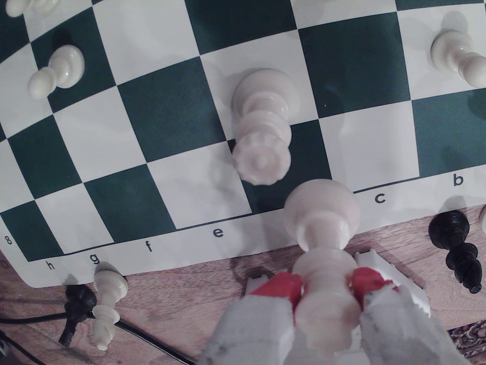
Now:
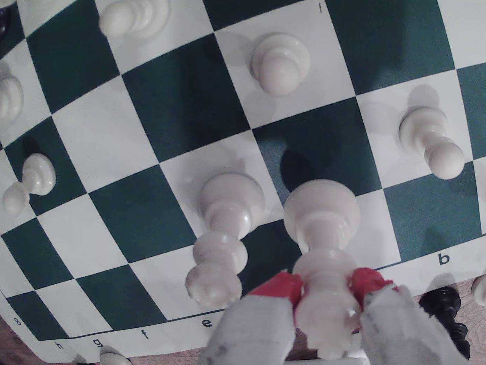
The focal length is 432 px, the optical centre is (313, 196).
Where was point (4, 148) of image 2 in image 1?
[30, 42]
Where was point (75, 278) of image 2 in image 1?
[83, 182]
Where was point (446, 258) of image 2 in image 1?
[460, 179]
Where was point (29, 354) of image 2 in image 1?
[15, 280]
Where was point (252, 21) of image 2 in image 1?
out of view
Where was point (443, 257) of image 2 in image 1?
[457, 178]
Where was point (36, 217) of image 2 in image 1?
[53, 114]
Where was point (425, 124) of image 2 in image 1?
[456, 43]
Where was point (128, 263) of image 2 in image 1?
[146, 162]
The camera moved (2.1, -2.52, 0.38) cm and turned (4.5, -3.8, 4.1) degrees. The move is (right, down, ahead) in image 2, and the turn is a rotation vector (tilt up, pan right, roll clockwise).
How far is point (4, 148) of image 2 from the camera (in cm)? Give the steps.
In image 1: (30, 42)
Lens distortion: too large to triangulate
Depth ≈ 13.8 cm
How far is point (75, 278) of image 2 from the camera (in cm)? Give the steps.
In image 1: (83, 182)
Lens distortion: too large to triangulate
Depth ≈ 17.3 cm
